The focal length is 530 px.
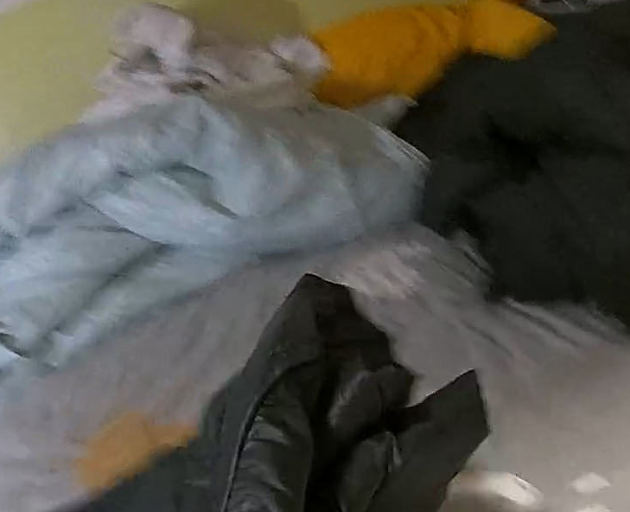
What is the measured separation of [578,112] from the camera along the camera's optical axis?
29.0 cm

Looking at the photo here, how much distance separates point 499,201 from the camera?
0.439m

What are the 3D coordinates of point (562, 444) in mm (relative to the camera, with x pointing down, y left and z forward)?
(105, -151, 282)

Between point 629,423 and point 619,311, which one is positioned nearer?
point 629,423

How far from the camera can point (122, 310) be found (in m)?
0.630

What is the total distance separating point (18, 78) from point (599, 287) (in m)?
0.991

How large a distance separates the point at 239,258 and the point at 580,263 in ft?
1.422

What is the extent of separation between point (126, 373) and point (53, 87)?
0.653 meters

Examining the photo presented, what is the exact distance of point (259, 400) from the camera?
10.9 centimetres

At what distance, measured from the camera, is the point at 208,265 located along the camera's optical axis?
681 millimetres

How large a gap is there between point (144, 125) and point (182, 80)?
0.206 meters

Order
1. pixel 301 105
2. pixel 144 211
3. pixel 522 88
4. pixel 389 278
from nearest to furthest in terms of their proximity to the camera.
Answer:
pixel 522 88 < pixel 389 278 < pixel 144 211 < pixel 301 105

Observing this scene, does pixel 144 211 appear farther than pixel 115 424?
Yes

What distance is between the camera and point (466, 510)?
25.8cm

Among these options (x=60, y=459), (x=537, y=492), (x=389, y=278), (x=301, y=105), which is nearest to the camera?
(x=537, y=492)

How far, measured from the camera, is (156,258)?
67.2 cm

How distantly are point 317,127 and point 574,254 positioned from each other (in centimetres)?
42.5

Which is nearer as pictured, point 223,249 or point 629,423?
point 629,423

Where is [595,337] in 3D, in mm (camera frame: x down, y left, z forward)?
(52, -220, 373)

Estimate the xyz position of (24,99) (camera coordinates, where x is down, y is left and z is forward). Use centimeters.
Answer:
(-33.0, 53.5, 88.1)

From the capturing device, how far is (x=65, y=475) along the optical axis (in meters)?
0.392

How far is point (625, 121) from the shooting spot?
10.59 inches

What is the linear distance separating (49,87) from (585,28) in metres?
0.910
